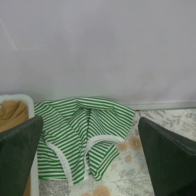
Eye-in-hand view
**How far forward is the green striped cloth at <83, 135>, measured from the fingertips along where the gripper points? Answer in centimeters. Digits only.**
12.9

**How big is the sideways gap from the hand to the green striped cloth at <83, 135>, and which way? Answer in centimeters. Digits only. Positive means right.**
-2.0

